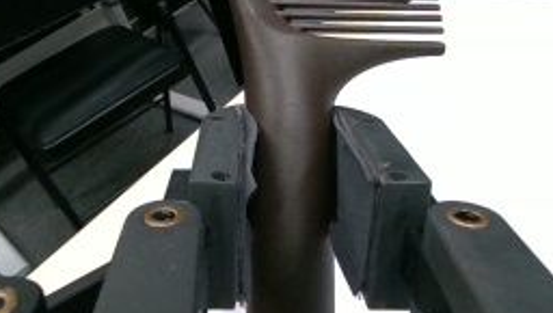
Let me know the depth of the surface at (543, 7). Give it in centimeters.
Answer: 42.9
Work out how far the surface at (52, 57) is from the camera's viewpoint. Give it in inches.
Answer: 47.4
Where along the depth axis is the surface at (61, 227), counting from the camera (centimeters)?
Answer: 135.7
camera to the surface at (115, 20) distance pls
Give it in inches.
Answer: 61.7
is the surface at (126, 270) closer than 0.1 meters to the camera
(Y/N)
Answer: Y
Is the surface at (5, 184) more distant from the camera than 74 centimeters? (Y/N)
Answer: Y
